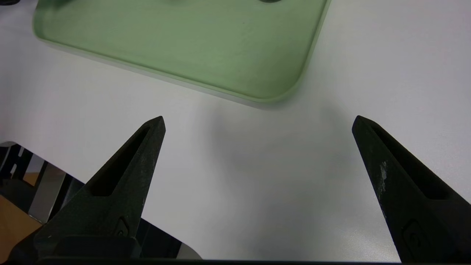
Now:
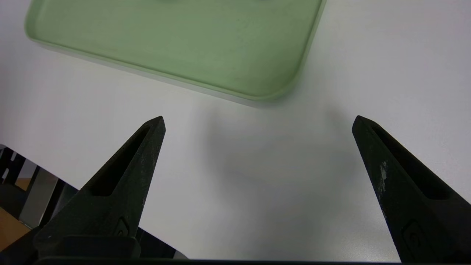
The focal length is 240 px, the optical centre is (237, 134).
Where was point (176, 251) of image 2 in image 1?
[182, 244]
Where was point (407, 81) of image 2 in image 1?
[405, 85]
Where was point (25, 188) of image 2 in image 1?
[33, 183]
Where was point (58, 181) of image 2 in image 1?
[66, 175]
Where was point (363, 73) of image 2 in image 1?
[362, 76]
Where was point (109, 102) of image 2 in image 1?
[117, 101]
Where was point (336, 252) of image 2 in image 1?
[335, 246]
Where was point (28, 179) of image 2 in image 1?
[36, 173]
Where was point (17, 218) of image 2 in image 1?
[27, 212]
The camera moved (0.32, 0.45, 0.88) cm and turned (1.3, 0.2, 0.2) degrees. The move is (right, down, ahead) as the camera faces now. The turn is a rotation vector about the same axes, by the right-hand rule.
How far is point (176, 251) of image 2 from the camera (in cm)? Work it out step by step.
In image 1: (182, 244)
Lens distortion: small
Without the rotation = (182, 244) rotated by (-1.3, -0.2, -0.2) degrees = (181, 251)
Disparity in x = 181 − 176 = 5 px, too small to triangulate
Estimated depth ≈ 21.1 cm
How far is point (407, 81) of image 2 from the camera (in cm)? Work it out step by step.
In image 1: (405, 85)
Lens distortion: small
Without the rotation = (405, 85) rotated by (-1.3, -0.2, -0.2) degrees = (403, 90)
Disparity in y = 90 − 81 = 9 px, too small to triangulate
Estimated depth ≈ 16.7 cm
